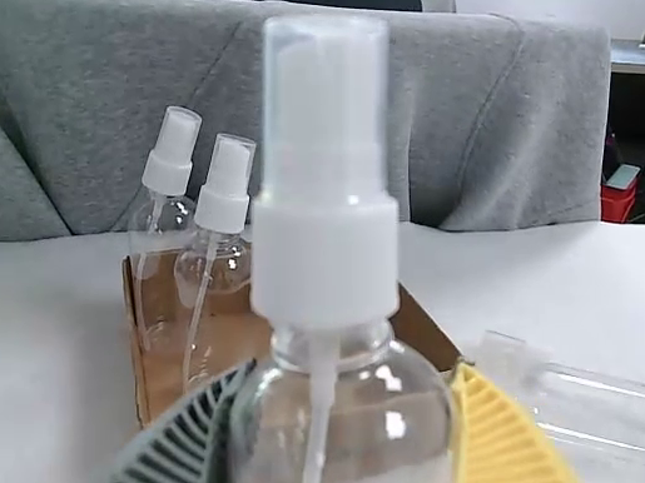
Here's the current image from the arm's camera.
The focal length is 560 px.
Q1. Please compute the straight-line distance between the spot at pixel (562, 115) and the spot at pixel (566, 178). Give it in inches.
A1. 2.6 inches.

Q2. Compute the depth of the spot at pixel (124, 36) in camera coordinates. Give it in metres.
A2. 0.432 metres.

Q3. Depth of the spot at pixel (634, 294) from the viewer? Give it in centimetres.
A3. 43.6 centimetres.

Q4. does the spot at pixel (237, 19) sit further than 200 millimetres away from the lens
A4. Yes.

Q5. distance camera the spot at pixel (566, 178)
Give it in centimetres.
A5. 54.2 centimetres.

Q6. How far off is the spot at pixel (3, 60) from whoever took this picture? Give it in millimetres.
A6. 406 millimetres.

